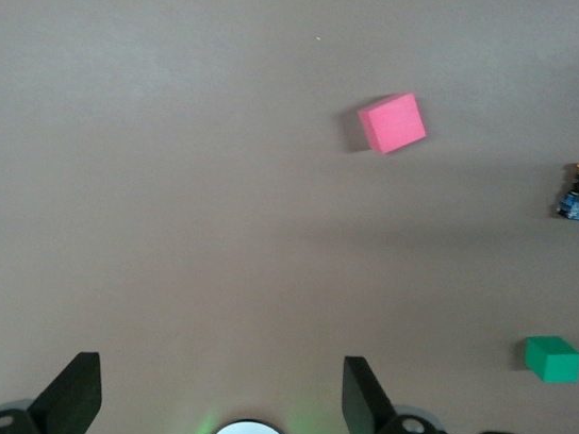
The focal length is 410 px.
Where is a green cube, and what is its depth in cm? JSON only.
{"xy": [553, 360], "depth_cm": 62.2}
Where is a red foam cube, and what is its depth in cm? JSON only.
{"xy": [392, 122], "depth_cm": 52.6}
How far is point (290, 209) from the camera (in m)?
0.624
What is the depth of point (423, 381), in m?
0.697
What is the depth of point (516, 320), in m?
0.658
